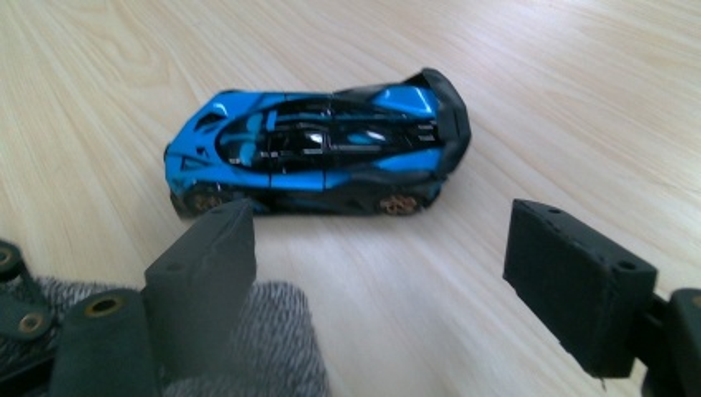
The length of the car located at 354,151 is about 14.5 centimeters.
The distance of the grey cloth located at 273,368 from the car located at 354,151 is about 9.3 centimeters.
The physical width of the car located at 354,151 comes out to 6.2 centimeters.
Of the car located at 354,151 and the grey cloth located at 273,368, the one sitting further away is the car.
